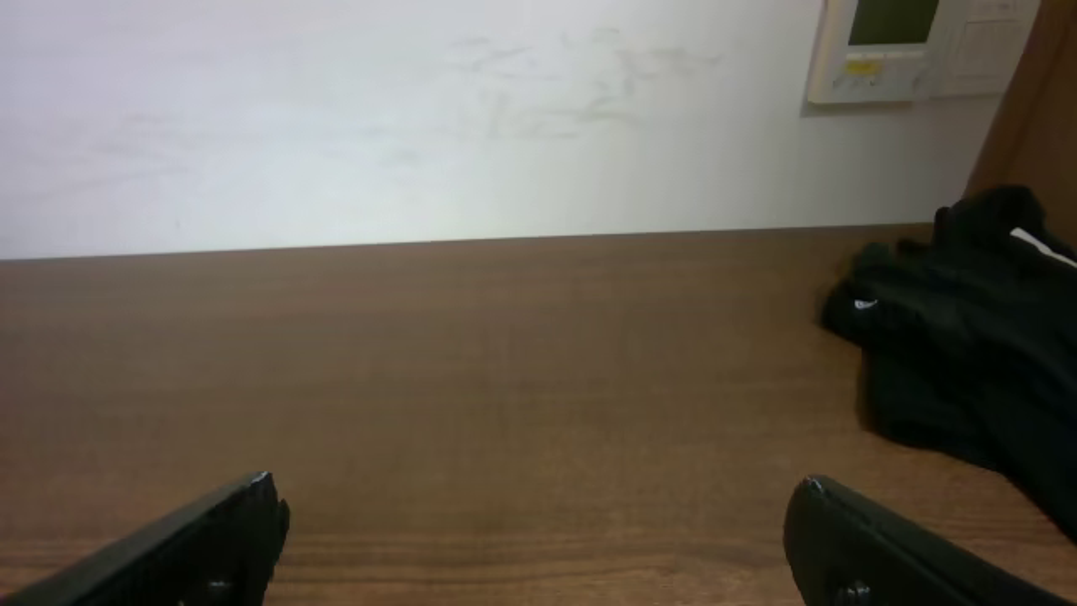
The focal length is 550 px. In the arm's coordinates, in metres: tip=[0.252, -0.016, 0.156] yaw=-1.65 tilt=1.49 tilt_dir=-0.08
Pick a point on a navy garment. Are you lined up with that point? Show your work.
Navy garment: pixel (954, 305)
Spot straight below the gripper: below the picture
Error right in the picture ≈ 0.311 m
Error up in the picture ≈ 0.291 m
Picture right, in the arm's axes = (cos(yaw), sin(yaw)) = (cos(-1.65), sin(-1.65)) = (-0.079, -0.997)
Picture up, in the arm's axes = (-sin(yaw), cos(yaw)) = (0.997, -0.079)
Move = error right * picture right + error up * picture up = 0.311 * (-0.079, -0.997) + 0.291 * (0.997, -0.079) = (0.266, -0.333) m
Goal = tip + move = (0.252, -0.016) + (0.266, -0.333) = (0.518, -0.349) m
Length of the move = sqrt(0.266^2 + (-0.333)^2) = 0.426 m
Lined up (within 0.02 m)? 0.426 >= 0.02, so no
